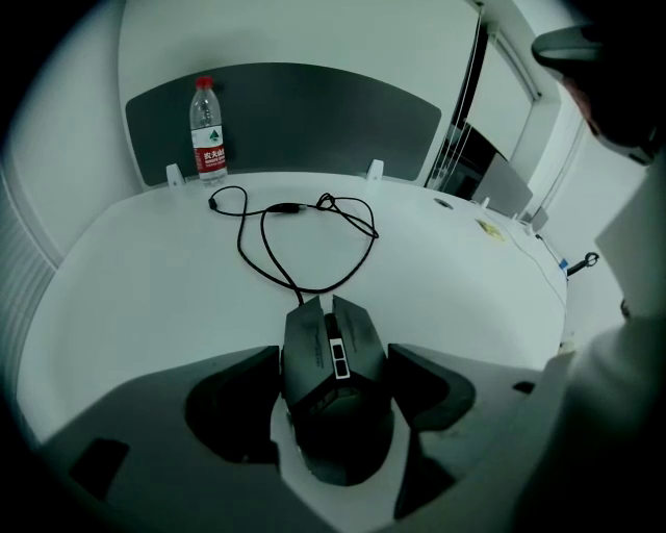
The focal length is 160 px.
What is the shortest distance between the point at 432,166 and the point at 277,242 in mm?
816

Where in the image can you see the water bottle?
(209, 129)

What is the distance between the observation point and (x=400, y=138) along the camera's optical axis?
32.8 cm

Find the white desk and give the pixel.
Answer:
(135,301)

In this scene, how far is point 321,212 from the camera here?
0.776 feet

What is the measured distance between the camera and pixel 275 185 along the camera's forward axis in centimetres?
28.6

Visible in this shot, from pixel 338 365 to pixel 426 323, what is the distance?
10.2 centimetres

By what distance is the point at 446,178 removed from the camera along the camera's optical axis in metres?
0.798

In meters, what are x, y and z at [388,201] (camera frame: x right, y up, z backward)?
(0.118, 0.145, -0.317)

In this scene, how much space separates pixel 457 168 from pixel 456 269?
3.434ft

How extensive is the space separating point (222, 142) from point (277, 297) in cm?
33.3

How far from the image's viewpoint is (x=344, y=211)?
0.822ft

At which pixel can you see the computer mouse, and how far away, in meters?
(335, 401), 0.072 meters

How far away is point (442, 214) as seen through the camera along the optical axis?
0.338 metres

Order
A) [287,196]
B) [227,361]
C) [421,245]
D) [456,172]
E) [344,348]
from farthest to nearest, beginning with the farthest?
[456,172] > [287,196] > [421,245] > [344,348] > [227,361]

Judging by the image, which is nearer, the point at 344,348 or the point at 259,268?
the point at 344,348

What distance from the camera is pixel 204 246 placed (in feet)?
0.513

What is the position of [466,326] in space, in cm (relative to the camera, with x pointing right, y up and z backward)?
(15.0, -6.7, -14.0)

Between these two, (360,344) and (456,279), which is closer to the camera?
(360,344)

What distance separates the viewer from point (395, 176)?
1.362 feet
